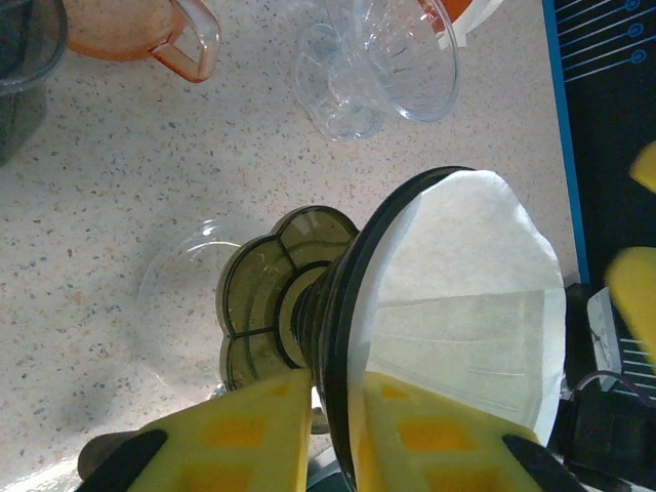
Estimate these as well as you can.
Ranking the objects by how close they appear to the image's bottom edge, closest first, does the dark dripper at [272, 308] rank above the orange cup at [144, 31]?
yes

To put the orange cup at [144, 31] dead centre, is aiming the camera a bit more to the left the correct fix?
yes

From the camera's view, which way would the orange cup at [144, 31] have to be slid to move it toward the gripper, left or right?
right

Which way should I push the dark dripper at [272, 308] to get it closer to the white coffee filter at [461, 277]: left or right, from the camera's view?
right

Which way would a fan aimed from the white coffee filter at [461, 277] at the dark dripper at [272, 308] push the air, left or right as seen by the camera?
left

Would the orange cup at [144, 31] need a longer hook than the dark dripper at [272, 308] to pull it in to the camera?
yes

